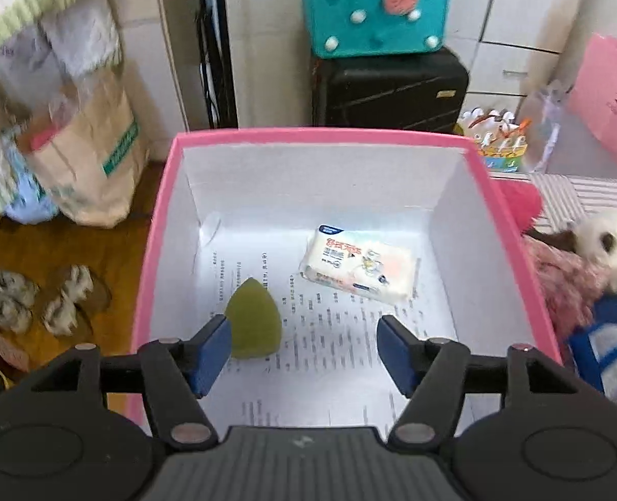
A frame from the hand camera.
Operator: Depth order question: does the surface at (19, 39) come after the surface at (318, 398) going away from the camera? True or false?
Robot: True.
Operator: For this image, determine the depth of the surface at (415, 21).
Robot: 26.5 inches.
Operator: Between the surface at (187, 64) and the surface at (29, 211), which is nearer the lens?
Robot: The surface at (29, 211).
